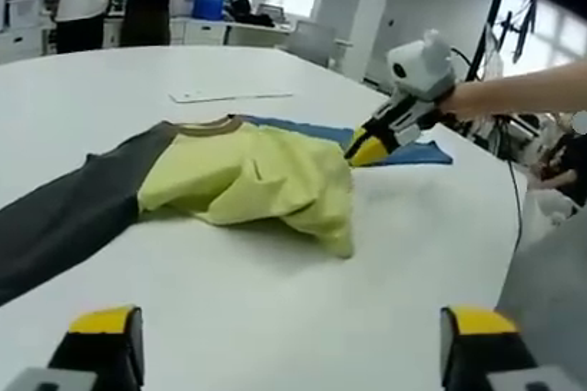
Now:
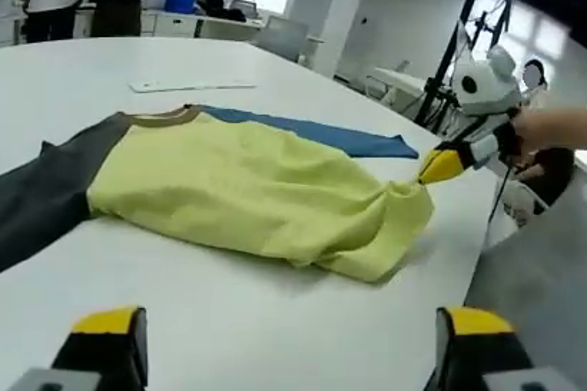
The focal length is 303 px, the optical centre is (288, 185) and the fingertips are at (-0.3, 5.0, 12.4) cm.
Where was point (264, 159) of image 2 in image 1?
[306, 166]
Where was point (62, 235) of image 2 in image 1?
[113, 238]
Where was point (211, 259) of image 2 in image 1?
[253, 262]
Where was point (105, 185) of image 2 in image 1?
[153, 190]
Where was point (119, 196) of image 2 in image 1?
[168, 201]
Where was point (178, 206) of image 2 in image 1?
[224, 210]
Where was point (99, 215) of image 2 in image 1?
[149, 218]
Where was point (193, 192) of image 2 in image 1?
[238, 197]
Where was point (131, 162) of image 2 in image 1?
[177, 169]
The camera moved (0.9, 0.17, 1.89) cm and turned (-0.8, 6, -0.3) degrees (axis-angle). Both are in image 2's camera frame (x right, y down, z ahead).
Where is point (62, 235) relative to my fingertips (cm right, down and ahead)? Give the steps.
Match in image 1: (113, 238)
Lens distortion: too large to triangulate
Depth ~ 19.4 cm
Right of the camera ~ -18.5 cm
Down from the camera ~ 4.1 cm
From the fingertips = (right, down, depth) - fingertips = (-18.5, 4.1, 19.4) - (-0.3, 5.0, 12.4) = (-18.2, -0.9, 7.0) cm
Between the fingers? no
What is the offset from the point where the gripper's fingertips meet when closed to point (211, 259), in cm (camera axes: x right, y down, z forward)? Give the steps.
Match in image 1: (253, 262)
Lens distortion: too large to triangulate
Depth ~ 23.3 cm
Right of the camera ~ -6.2 cm
Down from the camera ~ 6.0 cm
From the fingertips = (right, down, depth) - fingertips = (-6.2, 6.0, 23.3) - (-0.3, 5.0, 12.4) = (-5.9, 1.0, 10.9) cm
Between the fingers? no
